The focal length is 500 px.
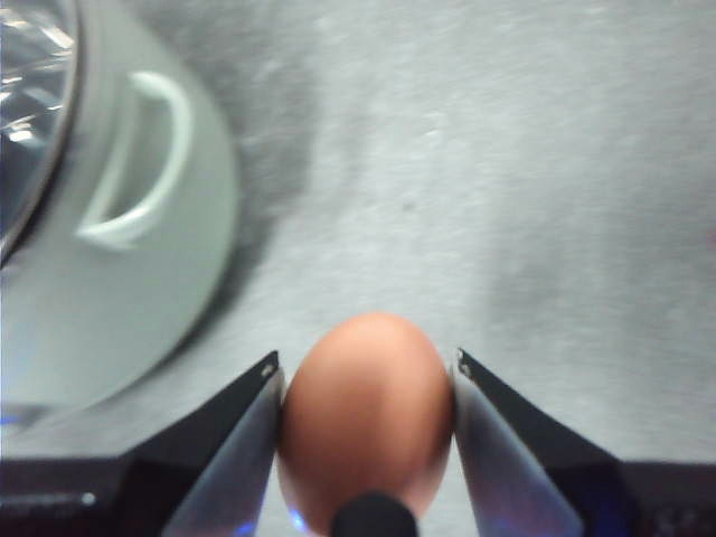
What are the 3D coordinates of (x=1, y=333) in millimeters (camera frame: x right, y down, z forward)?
(-139, 26, 193)

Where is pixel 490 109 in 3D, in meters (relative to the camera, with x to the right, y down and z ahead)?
(0.074, -0.094, 0.302)

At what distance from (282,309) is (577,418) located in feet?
0.558

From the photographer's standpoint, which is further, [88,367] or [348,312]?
[348,312]

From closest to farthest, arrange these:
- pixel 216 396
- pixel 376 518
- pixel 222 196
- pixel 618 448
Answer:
pixel 376 518, pixel 216 396, pixel 618 448, pixel 222 196

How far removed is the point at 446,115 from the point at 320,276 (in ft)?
0.409

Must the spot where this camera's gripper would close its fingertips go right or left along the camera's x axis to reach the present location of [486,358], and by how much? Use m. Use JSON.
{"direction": "right", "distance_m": 0.063}

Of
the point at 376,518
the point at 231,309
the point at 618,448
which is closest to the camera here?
the point at 376,518

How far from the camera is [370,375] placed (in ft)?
0.359

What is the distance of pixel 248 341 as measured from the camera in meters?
0.302

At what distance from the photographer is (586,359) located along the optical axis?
10.05 inches

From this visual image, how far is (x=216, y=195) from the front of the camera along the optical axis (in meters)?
0.265

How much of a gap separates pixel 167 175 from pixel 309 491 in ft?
0.441

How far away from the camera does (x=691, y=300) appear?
251 mm

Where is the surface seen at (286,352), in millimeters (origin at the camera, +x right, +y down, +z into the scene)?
(-47, 50, 294)

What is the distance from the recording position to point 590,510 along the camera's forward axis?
0.067m

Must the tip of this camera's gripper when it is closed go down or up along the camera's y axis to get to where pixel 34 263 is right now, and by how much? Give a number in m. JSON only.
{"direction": "up", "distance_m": 0.027}

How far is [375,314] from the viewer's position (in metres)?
0.129

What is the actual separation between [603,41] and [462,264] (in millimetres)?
156

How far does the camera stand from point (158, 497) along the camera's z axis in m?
0.066

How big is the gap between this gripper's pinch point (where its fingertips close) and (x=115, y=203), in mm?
129

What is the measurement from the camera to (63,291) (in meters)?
0.201

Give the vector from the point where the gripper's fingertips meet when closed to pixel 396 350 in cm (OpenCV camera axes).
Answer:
(0.7, -0.7, -1.9)

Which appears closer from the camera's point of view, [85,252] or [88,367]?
[85,252]

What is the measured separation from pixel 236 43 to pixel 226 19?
24mm

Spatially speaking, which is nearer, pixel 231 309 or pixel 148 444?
pixel 148 444

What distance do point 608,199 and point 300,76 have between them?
20.9 cm
